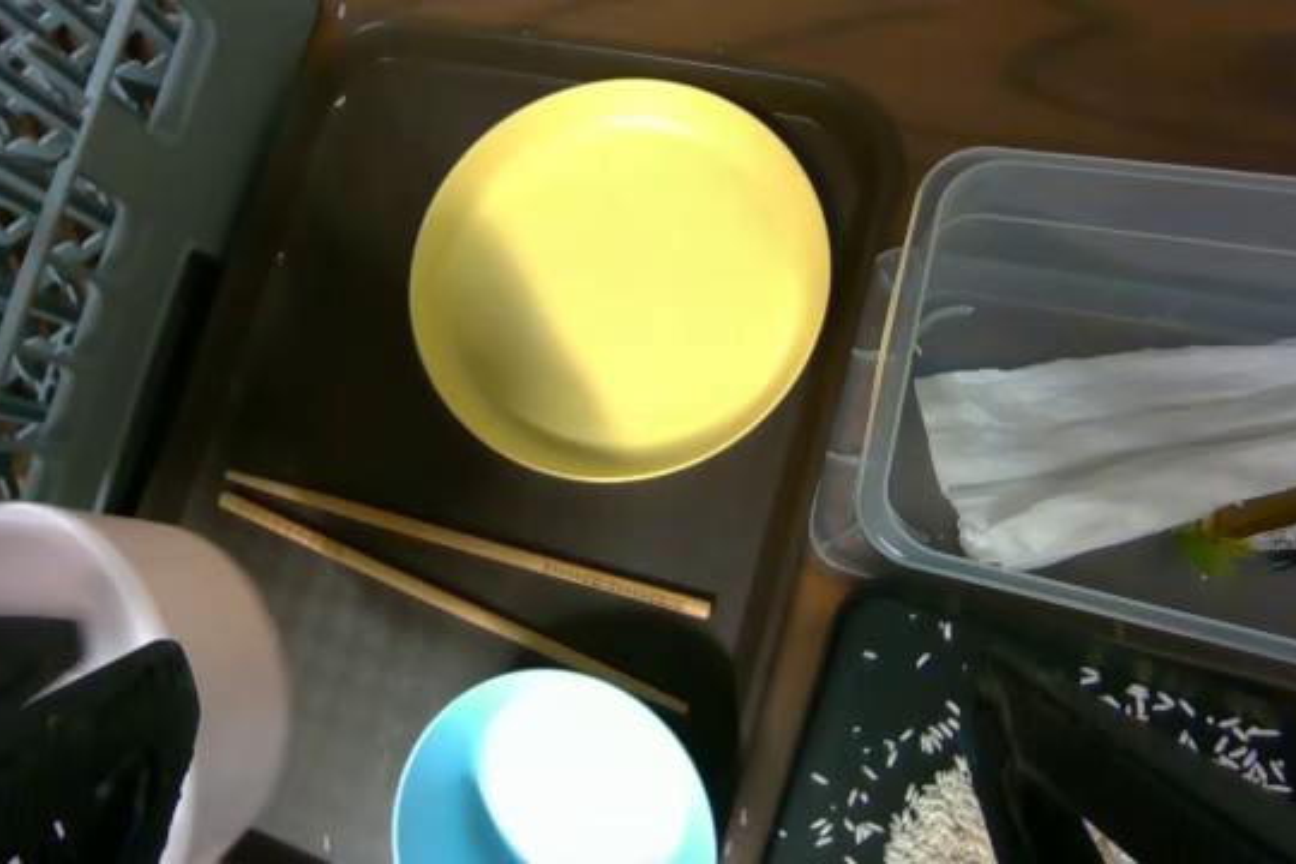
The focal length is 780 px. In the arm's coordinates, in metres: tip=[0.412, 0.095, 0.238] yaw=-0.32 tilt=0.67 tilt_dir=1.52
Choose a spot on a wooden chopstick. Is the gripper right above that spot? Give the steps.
Wooden chopstick: at (610, 584)
Going straight down, the gripper lands at: (691, 631)
Error right in the picture ≈ -0.035 m
Error up in the picture ≈ 0.019 m
Picture right, in the arm's axes = (cos(yaw), sin(yaw)) = (cos(-0.32), sin(-0.32)) = (0.949, -0.315)
Picture up, in the arm's axes = (-sin(yaw), cos(yaw)) = (0.315, 0.949)
Move = error right · picture right + error up · picture up = -0.035 · (0.949, -0.315) + 0.019 · (0.315, 0.949) = (-0.027, 0.029) m
Goal = tip + move = (0.412, 0.095) + (-0.027, 0.029) = (0.385, 0.124) m
Distance to move = √((-0.027)² + 0.029²) = 0.040 m
Lined up (within 0.02 m)? 0.040 ≥ 0.02, so no
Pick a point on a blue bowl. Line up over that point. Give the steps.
Blue bowl: at (440, 766)
Going straight down, the gripper lands at: (691, 631)
Error right in the picture ≈ -0.099 m
Error up in the picture ≈ -0.053 m
Picture right, in the arm's axes = (cos(yaw), sin(yaw)) = (cos(-0.32), sin(-0.32)) = (0.949, -0.315)
Picture up, in the arm's axes = (-sin(yaw), cos(yaw)) = (0.315, 0.949)
Move = error right · picture right + error up · picture up = -0.099 · (0.949, -0.315) + (-0.053) · (0.315, 0.949) = (-0.111, -0.019) m
Goal = tip + move = (0.412, 0.095) + (-0.111, -0.019) = (0.301, 0.076) m
Distance to move = √((-0.111)² + (-0.019)²) = 0.113 m
Lined up before the move (within 0.02 m)? 0.113 ≥ 0.02, so no
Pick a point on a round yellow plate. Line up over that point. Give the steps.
Round yellow plate: at (620, 265)
Going straight down, the gripper lands at: (691, 631)
Error right in the picture ≈ -0.029 m
Error up in the picture ≈ 0.164 m
Picture right, in the arm's axes = (cos(yaw), sin(yaw)) = (cos(-0.32), sin(-0.32)) = (0.949, -0.315)
Picture up, in the arm's axes = (-sin(yaw), cos(yaw)) = (0.315, 0.949)
Move = error right · picture right + error up · picture up = -0.029 · (0.949, -0.315) + 0.164 · (0.315, 0.949) = (0.024, 0.165) m
Goal = tip + move = (0.412, 0.095) + (0.024, 0.165) = (0.436, 0.260) m
Distance to move = √(0.024² + 0.165²) = 0.167 m
Lined up before the move (within 0.02 m)? 0.167 ≥ 0.02, so no
